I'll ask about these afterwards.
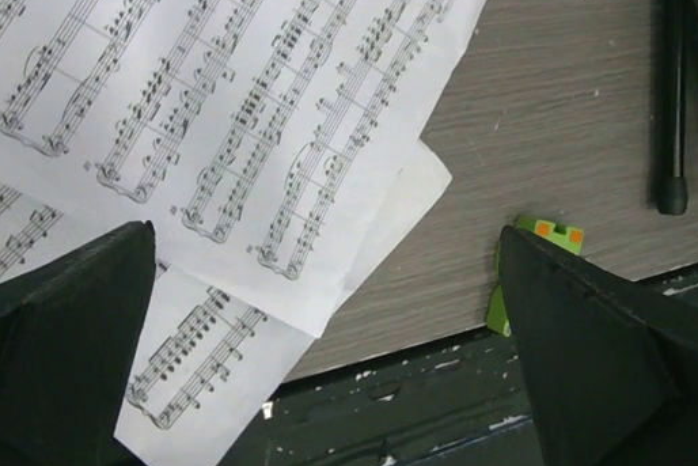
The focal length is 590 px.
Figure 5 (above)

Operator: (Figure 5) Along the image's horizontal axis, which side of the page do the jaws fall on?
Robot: right
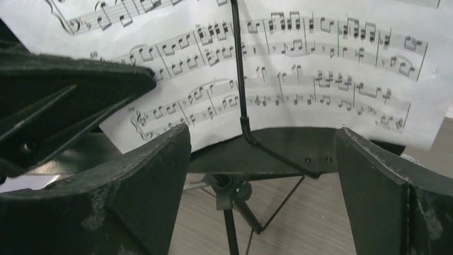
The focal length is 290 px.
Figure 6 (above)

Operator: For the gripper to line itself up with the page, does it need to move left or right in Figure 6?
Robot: right
